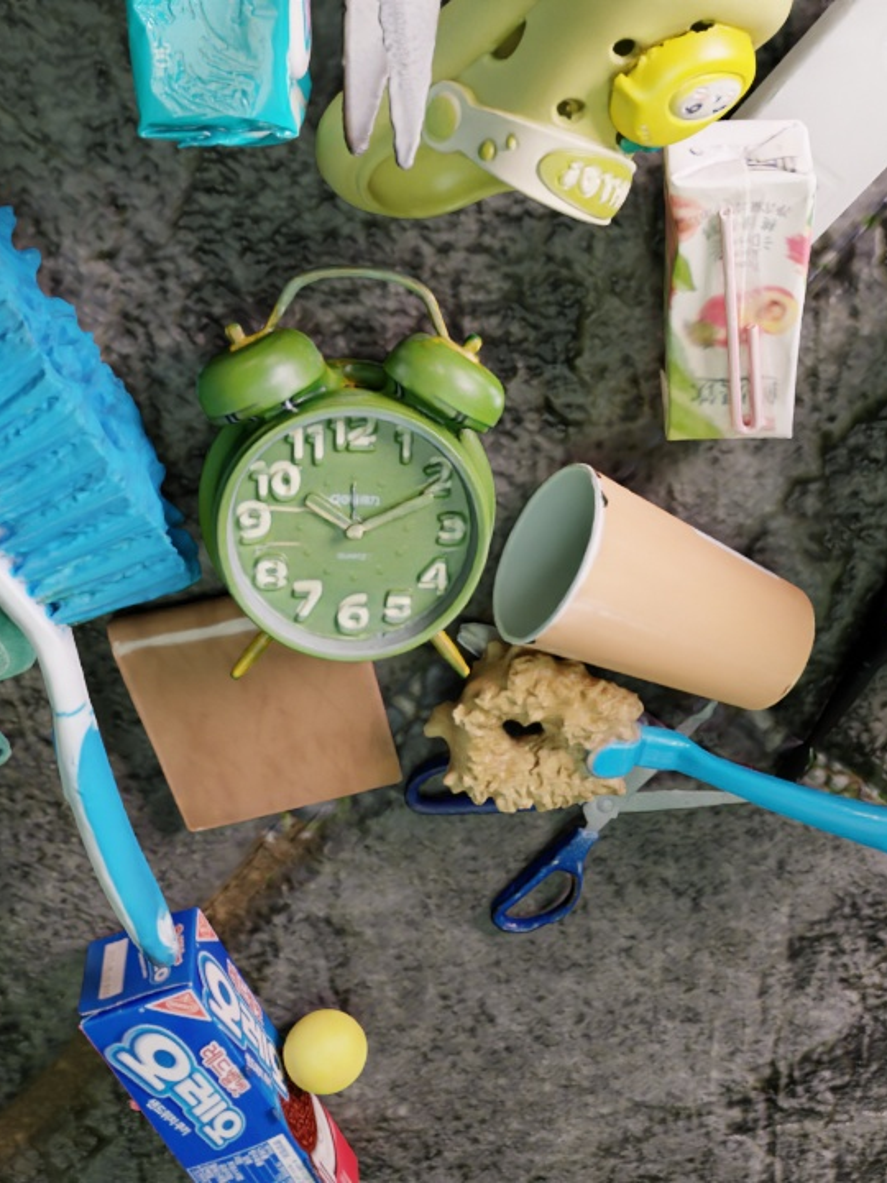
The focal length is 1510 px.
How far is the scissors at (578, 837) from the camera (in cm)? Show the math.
Opposite edges: (406, 781), (705, 722)
True span parallel to the image plane ~ 14.4 cm
Apparent span = sqrt((705 - 406)**2 + (781 - 722)**2) = 305 px
Distance from the camera = focal length * true span / apparent span = 1510 * 14.4 / 305 = 71.3 cm
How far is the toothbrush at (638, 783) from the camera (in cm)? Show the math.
Opposite edges: (461, 627), (744, 800)
True span parallel to the image plane ~ 15.4 cm
Apparent span = sqrt((744 - 461)**2 + (800 - 627)**2) = 332 px
Distance from the camera = focal length * true span / apparent span = 1510 * 15.4 / 332 = 70.0 cm
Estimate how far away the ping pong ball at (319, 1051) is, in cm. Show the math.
Opposite edges: (324, 1008), (324, 1095)
True span parallel to the image plane ~ 4.3 cm
Apparent span = 1095 - 1008 = 87 px
Distance from the camera = focal length * true span / apparent span = 1510 * 4.3 / 87 = 74.6 cm
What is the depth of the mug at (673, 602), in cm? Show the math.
Opposite edges: (502, 549), (814, 638)
True span parallel to the image plane ~ 13.8 cm
Apparent span = sqrt((814 - 502)**2 + (638 - 549)**2) = 324 px
Distance from the camera = focal length * true span / apparent span = 1510 * 13.8 / 324 = 64.3 cm
